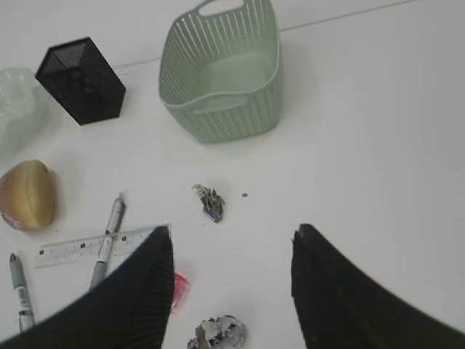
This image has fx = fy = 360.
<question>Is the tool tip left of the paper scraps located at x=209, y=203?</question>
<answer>no</answer>
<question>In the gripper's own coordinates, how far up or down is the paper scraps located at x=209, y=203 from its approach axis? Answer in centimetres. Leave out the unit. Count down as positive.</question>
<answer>14.2</answer>
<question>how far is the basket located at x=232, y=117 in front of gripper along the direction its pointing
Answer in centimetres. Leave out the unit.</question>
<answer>30.8</answer>
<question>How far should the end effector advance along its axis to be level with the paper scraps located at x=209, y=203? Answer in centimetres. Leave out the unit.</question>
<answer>25.6</answer>
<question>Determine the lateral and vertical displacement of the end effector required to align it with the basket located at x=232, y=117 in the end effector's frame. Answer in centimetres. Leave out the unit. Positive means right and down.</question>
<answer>[0.8, 5.5]</answer>
